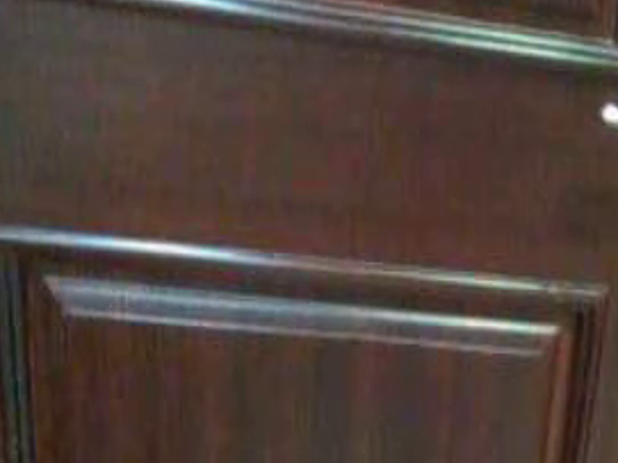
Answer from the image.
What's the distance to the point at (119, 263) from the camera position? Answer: Depth: 57.0 centimeters.
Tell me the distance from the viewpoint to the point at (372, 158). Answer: 53.8 centimeters or so.
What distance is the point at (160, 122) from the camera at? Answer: I'd estimate 54.8 centimeters.
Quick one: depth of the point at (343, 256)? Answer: The depth is 55.3 centimeters.
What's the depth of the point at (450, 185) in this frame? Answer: The depth is 53.6 centimeters.
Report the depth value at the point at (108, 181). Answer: I'd say 56.0 centimeters.
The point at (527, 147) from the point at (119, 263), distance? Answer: It comes to 29.8 centimeters.
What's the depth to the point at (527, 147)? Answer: I'd say 52.4 centimeters.
